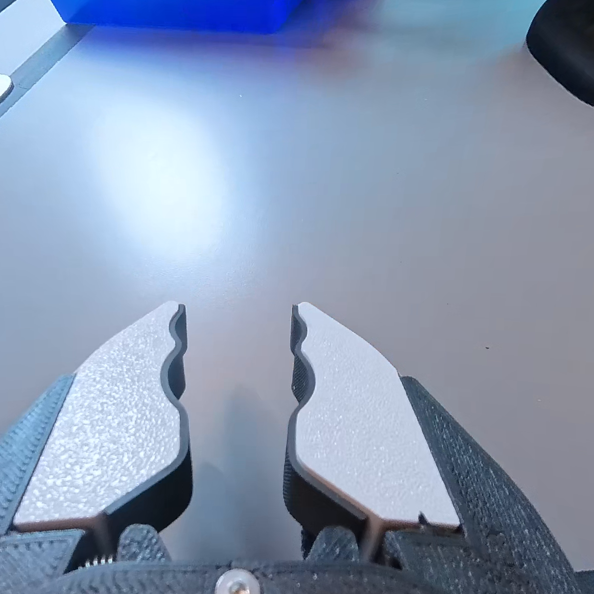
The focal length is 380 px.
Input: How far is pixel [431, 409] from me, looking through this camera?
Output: about 0.087 meters
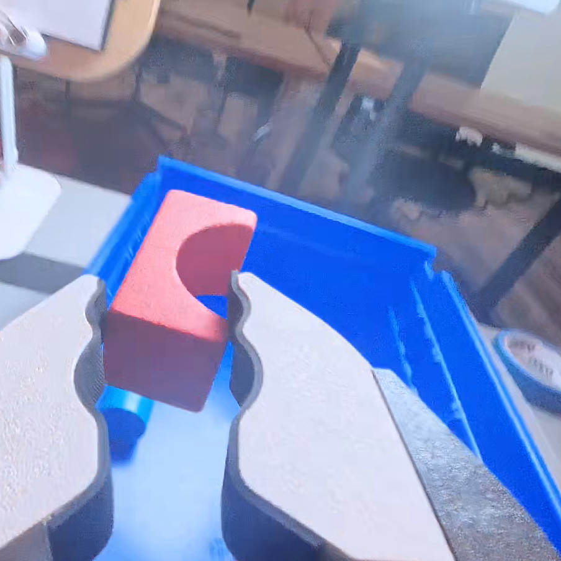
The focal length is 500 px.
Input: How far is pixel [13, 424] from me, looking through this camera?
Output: about 0.072 meters
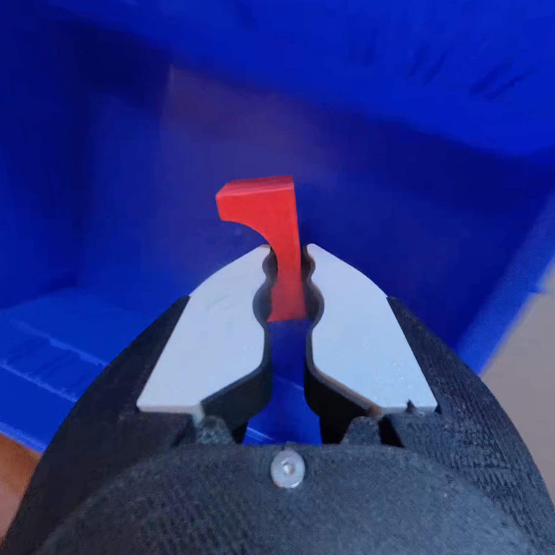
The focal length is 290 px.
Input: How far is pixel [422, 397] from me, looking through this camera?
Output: about 0.065 meters
